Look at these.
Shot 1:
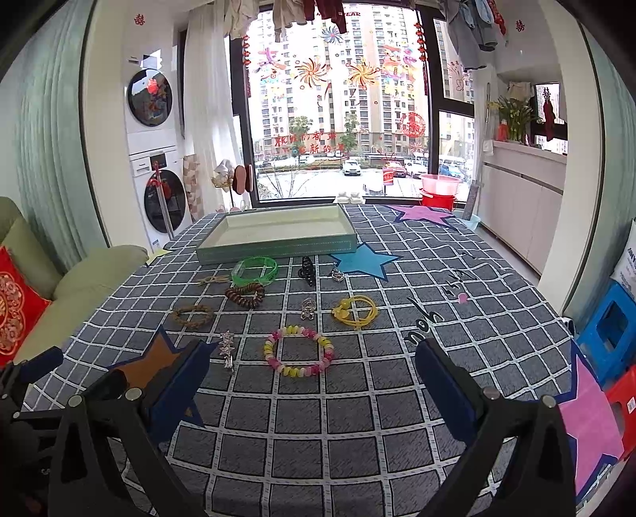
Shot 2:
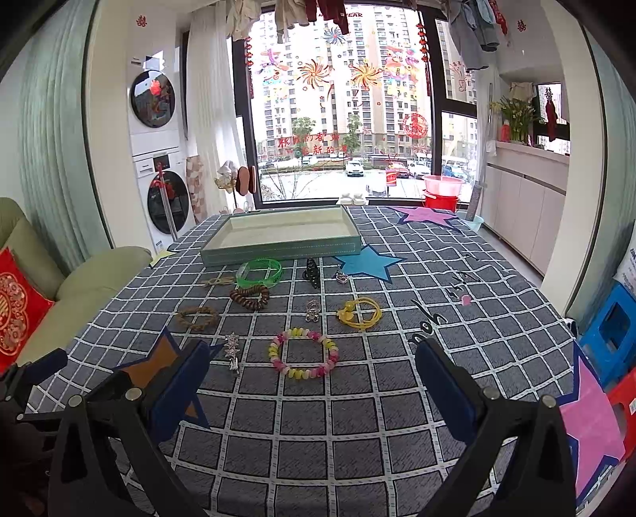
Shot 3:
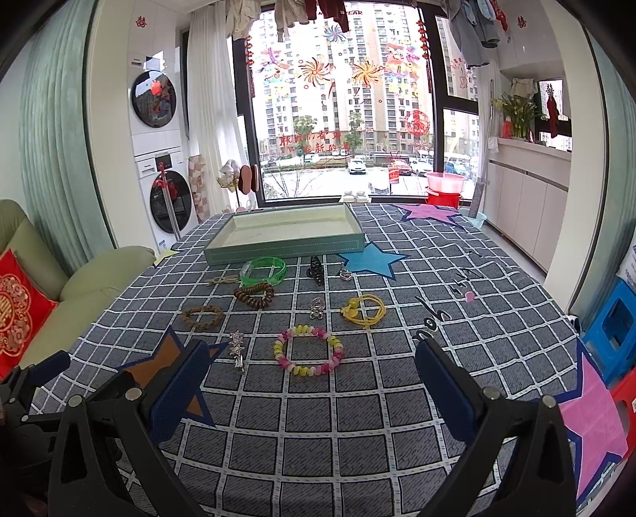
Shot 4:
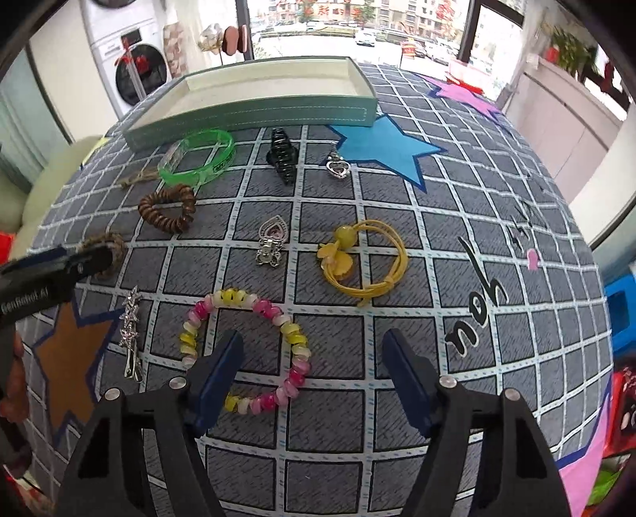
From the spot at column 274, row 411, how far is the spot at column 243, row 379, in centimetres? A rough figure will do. approx. 2 centimetres
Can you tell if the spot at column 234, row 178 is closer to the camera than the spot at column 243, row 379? no
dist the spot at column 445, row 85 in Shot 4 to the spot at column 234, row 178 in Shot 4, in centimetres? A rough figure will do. approx. 47 centimetres
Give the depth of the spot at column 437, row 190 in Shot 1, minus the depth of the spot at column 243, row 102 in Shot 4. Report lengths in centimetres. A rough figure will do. 157 centimetres
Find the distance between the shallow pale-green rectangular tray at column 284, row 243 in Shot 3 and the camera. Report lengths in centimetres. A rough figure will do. approx. 41 centimetres
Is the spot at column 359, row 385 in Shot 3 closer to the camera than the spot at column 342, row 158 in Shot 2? yes
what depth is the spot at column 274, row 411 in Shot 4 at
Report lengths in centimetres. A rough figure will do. approx. 10 centimetres
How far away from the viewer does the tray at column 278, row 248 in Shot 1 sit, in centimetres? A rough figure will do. approx. 41 centimetres
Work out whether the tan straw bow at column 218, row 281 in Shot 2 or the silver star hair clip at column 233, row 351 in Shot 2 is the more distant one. the tan straw bow
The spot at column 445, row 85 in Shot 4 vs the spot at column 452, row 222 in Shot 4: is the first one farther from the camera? yes
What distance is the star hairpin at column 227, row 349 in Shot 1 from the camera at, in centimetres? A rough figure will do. approx. 24 centimetres
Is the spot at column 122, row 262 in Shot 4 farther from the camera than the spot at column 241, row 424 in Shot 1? no
